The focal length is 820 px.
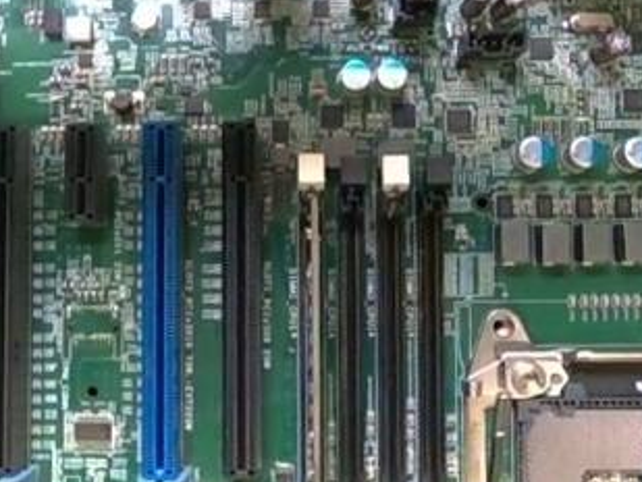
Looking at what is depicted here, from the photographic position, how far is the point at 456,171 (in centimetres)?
21.8

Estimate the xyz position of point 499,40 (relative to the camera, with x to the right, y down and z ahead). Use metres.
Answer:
(0.045, -0.051, 0.210)

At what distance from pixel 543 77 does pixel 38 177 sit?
13.7 centimetres

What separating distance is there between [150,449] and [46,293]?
0.163 ft

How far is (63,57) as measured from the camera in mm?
216

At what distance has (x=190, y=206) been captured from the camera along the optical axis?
215mm

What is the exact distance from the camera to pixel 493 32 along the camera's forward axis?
210 mm

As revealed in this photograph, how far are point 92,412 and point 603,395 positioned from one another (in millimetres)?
133

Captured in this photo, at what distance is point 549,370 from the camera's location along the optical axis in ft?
0.700

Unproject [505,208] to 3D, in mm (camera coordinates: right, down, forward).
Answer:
(48, -9, 217)

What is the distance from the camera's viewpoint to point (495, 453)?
0.215 metres

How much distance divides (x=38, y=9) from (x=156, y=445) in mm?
120

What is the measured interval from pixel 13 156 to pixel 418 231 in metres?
0.107

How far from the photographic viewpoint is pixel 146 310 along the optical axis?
207 mm

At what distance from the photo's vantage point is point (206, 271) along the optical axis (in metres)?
0.215

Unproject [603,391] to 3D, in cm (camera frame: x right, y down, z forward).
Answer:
(7.2, 3.9, 21.7)

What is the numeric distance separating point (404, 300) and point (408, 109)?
5.0cm

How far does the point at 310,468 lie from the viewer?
21.3cm
